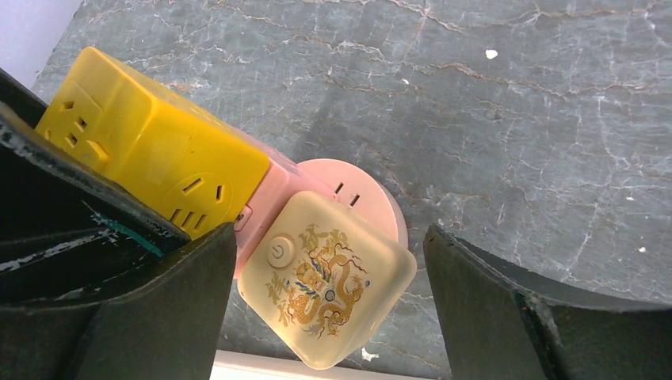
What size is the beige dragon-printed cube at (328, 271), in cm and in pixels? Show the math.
Real size ~ 5.9 cm
Edges: (281, 338), (365, 220)
Size in pixels = sqrt((365 - 281)**2 + (338 - 220)**2) = 145 px
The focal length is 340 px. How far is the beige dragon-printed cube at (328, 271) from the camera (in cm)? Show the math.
Distance from the camera = focal length * real size / size in pixels = 340 * 5.9 / 145 = 13.8 cm
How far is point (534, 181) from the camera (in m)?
0.193
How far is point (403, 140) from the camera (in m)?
0.226
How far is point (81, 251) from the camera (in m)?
0.096
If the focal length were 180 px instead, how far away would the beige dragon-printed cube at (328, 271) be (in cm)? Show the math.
Distance from the camera = focal length * real size / size in pixels = 180 * 5.9 / 145 = 7.3 cm
